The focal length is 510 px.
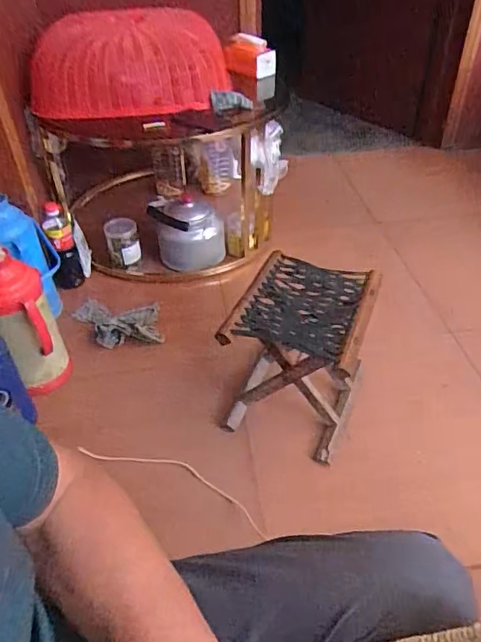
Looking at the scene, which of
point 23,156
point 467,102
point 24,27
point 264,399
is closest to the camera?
point 264,399

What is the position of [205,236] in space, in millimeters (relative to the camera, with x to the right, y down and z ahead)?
(-102, -250, 1508)

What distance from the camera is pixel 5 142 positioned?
3.997ft

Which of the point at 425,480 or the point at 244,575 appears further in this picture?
the point at 425,480

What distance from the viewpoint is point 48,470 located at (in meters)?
0.376

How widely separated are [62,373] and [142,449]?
0.294m

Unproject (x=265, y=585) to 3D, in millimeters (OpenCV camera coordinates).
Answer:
(23, 241, 466)

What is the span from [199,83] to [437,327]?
36.14 inches

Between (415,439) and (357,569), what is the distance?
0.711 metres

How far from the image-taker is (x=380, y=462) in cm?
108.9

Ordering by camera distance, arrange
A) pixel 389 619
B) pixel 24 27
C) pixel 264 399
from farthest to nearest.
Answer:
pixel 24 27, pixel 264 399, pixel 389 619

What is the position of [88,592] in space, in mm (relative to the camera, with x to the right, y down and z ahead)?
(-106, 188, 354)

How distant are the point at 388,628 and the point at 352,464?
0.680 meters

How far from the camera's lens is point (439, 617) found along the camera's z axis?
423mm

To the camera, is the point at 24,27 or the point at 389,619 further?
the point at 24,27

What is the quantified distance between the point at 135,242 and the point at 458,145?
1.699 metres

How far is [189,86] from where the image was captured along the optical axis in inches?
52.84

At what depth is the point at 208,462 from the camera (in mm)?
1078

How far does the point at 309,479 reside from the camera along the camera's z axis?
1076 millimetres

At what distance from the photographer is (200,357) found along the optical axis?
4.449 feet

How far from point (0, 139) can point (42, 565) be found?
1118 millimetres

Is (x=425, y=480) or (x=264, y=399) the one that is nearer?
(x=425, y=480)

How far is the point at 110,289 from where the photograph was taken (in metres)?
1.523
